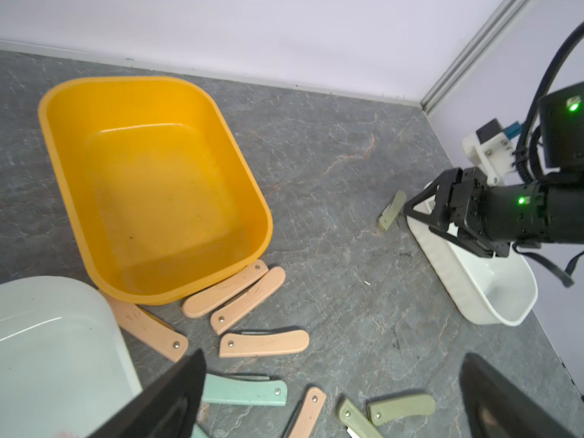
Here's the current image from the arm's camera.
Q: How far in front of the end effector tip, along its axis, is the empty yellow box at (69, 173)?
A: Roughly 17.9 cm
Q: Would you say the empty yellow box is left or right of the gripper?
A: Left
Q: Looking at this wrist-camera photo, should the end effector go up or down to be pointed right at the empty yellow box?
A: Up
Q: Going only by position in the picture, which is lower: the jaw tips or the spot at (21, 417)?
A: The spot at (21, 417)
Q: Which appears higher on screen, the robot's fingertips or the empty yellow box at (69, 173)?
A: The empty yellow box at (69, 173)
